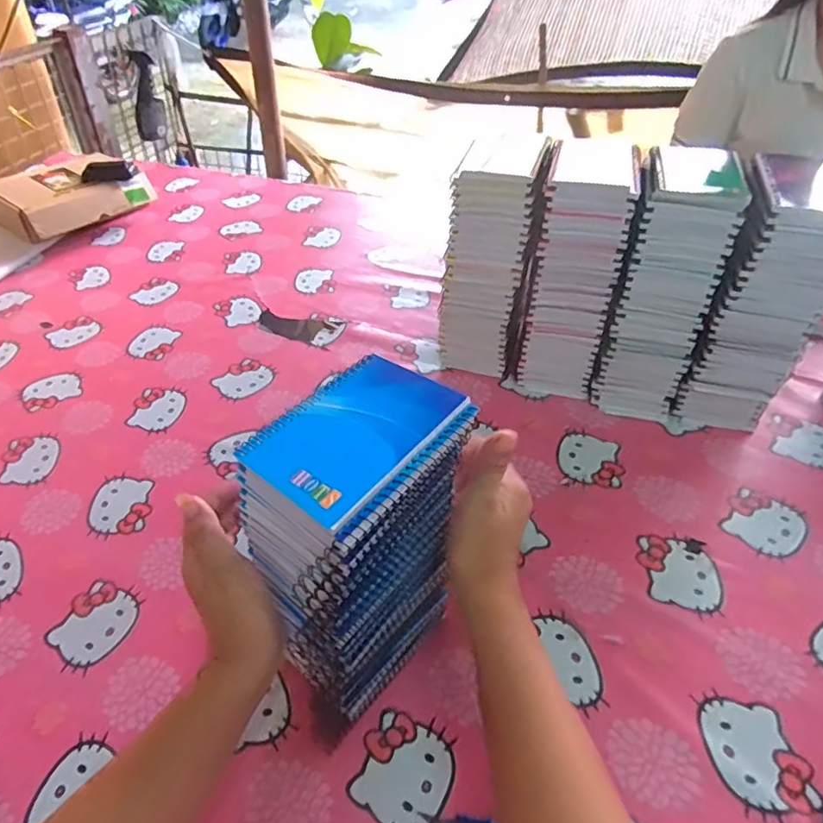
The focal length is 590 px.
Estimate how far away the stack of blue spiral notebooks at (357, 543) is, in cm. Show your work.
Endpoints: (402, 368), (340, 727)
Real size ≈ 27.2 cm
Size in pixels = √((402 − 340)² + (727 − 368)²) = 364 px
Distance from the camera = focal length × real size ÷ size in pixels = 590 × 27.2 ÷ 364 = 44.1 cm
